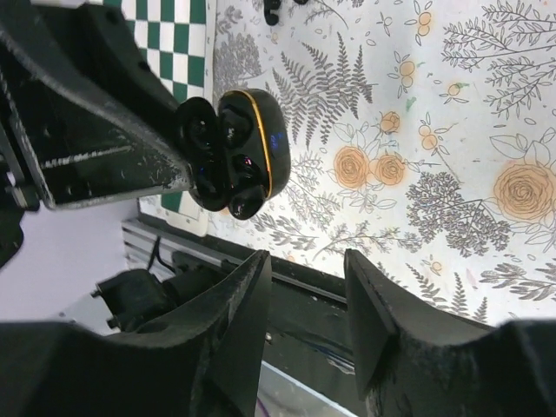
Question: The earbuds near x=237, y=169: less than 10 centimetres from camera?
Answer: no

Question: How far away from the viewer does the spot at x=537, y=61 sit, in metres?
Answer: approx. 0.226 metres

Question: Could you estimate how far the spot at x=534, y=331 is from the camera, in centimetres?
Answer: approx. 3.1 centimetres

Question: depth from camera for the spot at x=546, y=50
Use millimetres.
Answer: approx. 221 millimetres

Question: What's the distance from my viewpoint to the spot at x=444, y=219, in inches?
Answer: approx. 11.4 inches

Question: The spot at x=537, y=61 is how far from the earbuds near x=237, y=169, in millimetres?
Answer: approx. 205 millimetres

